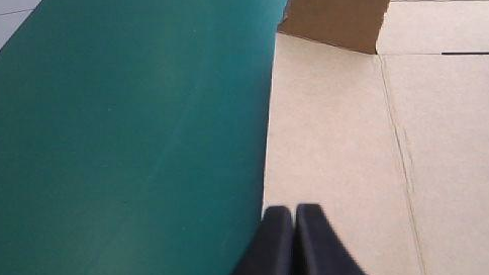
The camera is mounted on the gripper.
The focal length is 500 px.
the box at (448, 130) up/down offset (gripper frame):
down by 8 cm
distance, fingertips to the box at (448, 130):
30 cm
